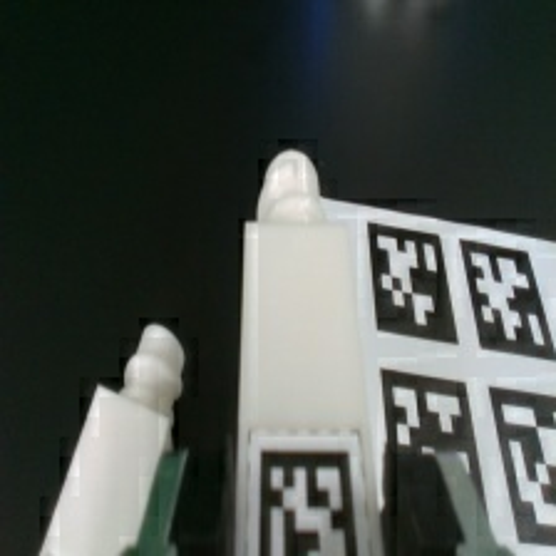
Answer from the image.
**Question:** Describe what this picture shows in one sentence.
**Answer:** Two white leg-like pieces with rounded ends and a white sheet printed with black square markers are seen over a dark surface, with gripper fingers at the bottom edge.

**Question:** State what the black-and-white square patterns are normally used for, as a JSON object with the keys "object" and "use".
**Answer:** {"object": "black-and-white square markers", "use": "letting a camera identify things and track their position and orientation"}

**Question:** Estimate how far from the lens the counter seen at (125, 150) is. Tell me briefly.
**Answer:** Around 25.4 centimetres.

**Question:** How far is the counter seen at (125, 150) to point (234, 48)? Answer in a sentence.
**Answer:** I get 10.2 centimetres.

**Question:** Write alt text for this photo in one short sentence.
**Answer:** White pegs and a sheet of square markers on a dark surface.

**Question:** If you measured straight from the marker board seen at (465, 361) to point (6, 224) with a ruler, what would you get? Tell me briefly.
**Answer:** approx 26.3 centimetres

